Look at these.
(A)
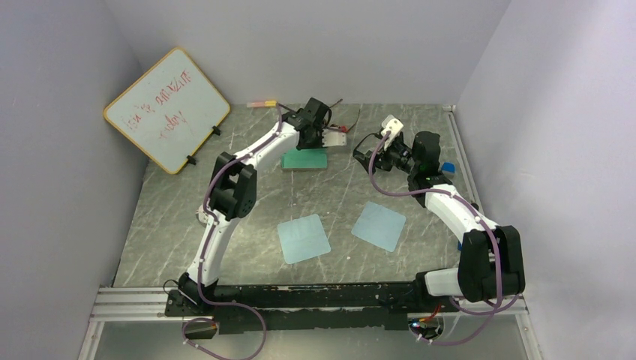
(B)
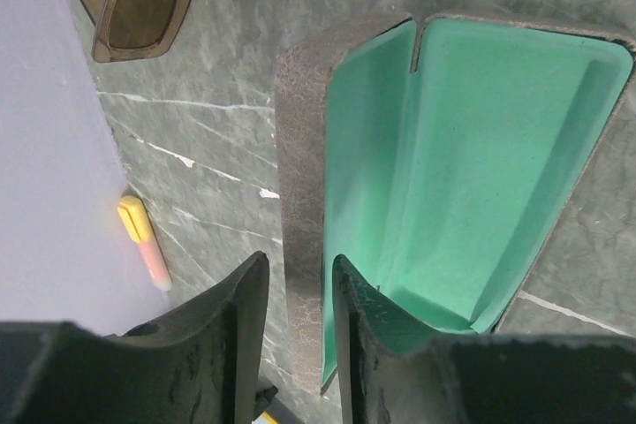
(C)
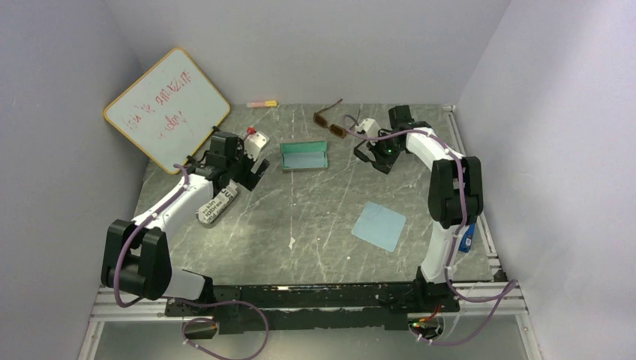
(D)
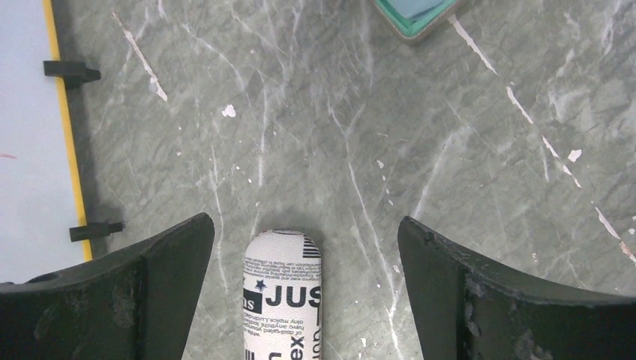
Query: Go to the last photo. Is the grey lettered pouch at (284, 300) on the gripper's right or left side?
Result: left
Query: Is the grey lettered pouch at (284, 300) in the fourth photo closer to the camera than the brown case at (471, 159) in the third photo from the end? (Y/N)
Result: N.
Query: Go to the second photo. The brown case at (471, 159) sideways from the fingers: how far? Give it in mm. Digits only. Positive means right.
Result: +73
